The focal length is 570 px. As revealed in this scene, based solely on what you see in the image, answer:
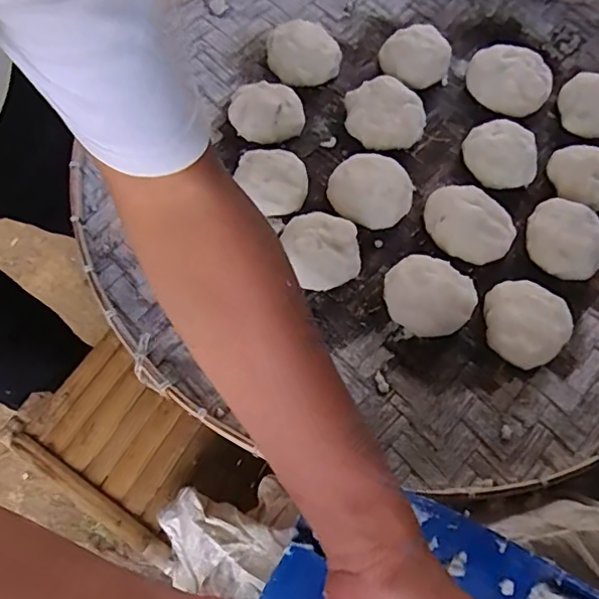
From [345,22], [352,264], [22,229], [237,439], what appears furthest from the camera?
[22,229]

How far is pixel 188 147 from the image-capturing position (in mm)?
303

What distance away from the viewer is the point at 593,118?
650 mm

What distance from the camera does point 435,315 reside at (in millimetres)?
520

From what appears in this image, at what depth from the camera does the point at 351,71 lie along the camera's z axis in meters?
0.70

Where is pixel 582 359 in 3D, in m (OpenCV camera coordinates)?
(0.283, 0.060, 0.568)

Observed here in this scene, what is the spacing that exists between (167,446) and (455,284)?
43.5cm

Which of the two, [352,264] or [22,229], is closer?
[352,264]

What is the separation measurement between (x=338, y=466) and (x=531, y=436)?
28.6 cm

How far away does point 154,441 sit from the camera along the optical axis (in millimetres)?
745

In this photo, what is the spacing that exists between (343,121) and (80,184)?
297 millimetres

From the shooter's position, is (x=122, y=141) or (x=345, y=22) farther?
(x=345, y=22)

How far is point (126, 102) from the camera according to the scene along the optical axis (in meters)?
0.28

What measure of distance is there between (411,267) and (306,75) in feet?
0.89

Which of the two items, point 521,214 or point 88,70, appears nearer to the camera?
point 88,70

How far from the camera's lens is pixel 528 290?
0.56 m

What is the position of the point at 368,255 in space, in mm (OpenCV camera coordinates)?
(71, -45, 581)

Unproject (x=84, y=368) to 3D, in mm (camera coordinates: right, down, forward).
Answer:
(-291, 94, 767)

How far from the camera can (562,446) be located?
20.76 inches

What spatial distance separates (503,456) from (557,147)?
371mm

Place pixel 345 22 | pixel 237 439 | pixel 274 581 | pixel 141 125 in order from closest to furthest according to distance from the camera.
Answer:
pixel 141 125 < pixel 274 581 < pixel 237 439 < pixel 345 22

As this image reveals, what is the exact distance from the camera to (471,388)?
539 mm

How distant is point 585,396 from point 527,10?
0.50 meters
